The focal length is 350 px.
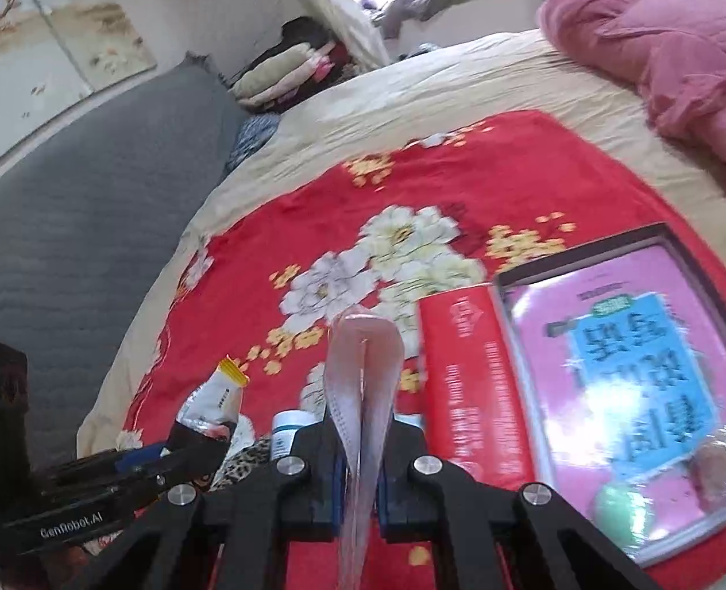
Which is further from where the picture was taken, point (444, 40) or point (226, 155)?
point (444, 40)

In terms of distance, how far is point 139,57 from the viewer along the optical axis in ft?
4.135

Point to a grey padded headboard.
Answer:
[48, 259]

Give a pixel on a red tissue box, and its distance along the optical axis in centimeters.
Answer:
[464,380], 23.5 centimeters

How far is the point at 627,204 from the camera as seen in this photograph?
0.357 metres

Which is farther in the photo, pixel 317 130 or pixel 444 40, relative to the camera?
pixel 444 40

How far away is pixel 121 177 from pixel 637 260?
126.7cm

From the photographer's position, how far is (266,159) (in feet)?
3.764

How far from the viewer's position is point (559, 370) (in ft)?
0.922

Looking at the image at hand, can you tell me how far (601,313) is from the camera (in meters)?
0.292

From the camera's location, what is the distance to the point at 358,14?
1862 millimetres

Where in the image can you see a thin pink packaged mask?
[364,409]

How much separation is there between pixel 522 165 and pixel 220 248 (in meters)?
0.640

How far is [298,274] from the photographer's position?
0.570 meters

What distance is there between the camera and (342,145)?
2.980 ft

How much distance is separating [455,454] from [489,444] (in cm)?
2.2

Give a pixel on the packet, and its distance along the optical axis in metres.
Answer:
[211,403], 0.184 metres

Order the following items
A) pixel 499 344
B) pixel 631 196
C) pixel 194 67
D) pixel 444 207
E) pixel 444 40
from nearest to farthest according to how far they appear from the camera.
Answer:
pixel 499 344 < pixel 631 196 < pixel 444 207 < pixel 194 67 < pixel 444 40

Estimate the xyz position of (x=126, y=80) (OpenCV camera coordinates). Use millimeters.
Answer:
(-1136, -1045, 1177)

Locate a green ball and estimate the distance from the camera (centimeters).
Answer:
(622, 512), 15.4 centimeters

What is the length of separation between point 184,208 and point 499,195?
1.047m

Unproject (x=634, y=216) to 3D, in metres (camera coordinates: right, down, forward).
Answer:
(0.344, -0.102, 0.342)
